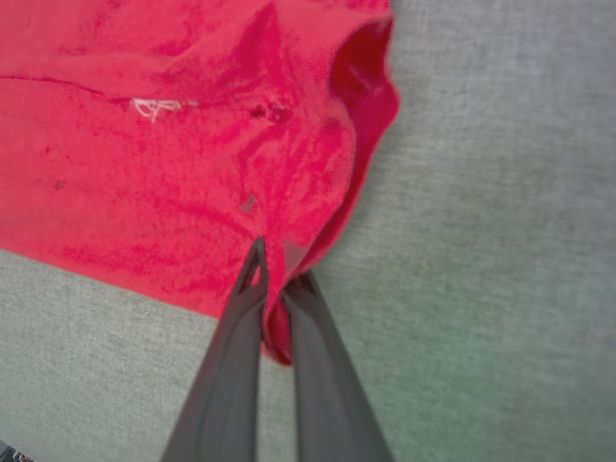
Operator: How far does the camera sit from the point at (526, 120)?
(A) 91 millimetres
(B) 56 millimetres
Robot: A
Operator: Checking: how far is the point at (173, 201) from my camera right now?
(A) 105 millimetres
(B) 68 millimetres
(C) 163 millimetres
Robot: A
Operator: What is the depth value of the point at (101, 255)?
(A) 64 millimetres
(B) 335 millimetres
(C) 193 millimetres
(D) 111 millimetres
Robot: D
Operator: How far apart, point to point, are the point at (553, 360) and the point at (499, 25)?
(A) 95 millimetres
(B) 150 millimetres
Robot: A
Operator: Depth to the point at (499, 25), please.
(A) 93 millimetres
(B) 182 millimetres
Robot: A
Operator: Does the point at (515, 162) fall at a range of less than 37 millimetres from the camera?
(A) No
(B) Yes
Robot: A
Operator: Estimate how far from the lens the point at (406, 296) is.
(A) 96 millimetres
(B) 194 millimetres
Robot: A
Operator: the depth at the point at (553, 360)?
(A) 50 millimetres
(B) 91 millimetres
(C) 166 millimetres
Robot: B
